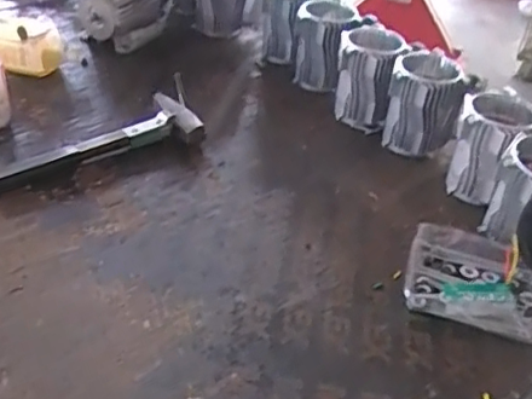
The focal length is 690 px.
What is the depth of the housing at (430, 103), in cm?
107.3
